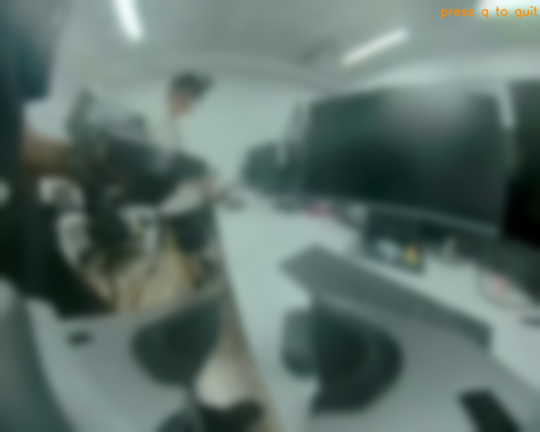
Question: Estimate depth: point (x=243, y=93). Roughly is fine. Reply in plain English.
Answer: Looks like 2.5 m.

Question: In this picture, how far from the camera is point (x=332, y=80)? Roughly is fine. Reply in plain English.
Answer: Somewhere near 2.7 m.

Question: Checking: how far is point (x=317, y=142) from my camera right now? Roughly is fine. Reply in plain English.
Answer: 0.4 m or so.

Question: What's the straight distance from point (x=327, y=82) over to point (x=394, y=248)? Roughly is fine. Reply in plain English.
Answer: 3.9 m or so.

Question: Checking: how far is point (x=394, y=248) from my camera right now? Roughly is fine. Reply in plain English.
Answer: Approximately 0.4 m.

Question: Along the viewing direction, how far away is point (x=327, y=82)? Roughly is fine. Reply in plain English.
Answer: Roughly 2.7 m.

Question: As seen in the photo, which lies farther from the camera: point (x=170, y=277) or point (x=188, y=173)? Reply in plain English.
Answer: Point (x=170, y=277) lies farther out.

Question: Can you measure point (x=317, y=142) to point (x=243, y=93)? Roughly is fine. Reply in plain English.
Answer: Around 2.9 m.

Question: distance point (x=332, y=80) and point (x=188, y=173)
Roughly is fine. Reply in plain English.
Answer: About 4.2 m, straight-line.

